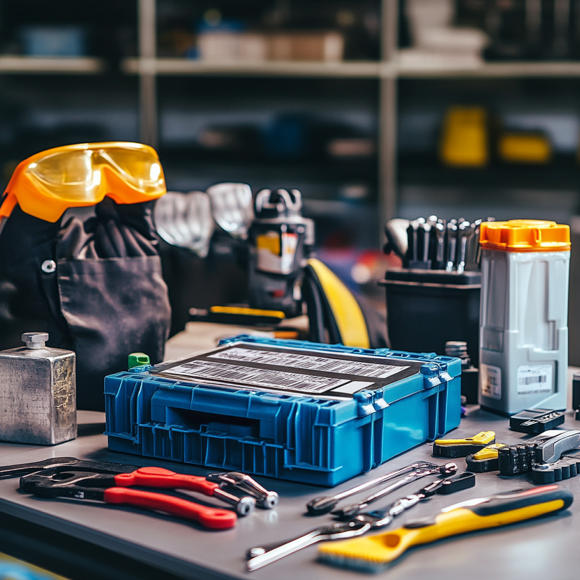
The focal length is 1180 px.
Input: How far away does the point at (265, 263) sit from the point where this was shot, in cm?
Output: 149.1 cm
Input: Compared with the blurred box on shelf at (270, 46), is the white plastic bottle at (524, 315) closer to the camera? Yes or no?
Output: yes
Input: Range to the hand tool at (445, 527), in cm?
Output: 87.6 cm
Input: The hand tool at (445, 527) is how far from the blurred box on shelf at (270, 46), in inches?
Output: 87.6 in
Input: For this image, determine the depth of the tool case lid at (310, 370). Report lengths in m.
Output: 1.076 m
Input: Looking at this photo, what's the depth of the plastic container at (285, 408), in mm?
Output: 969 mm
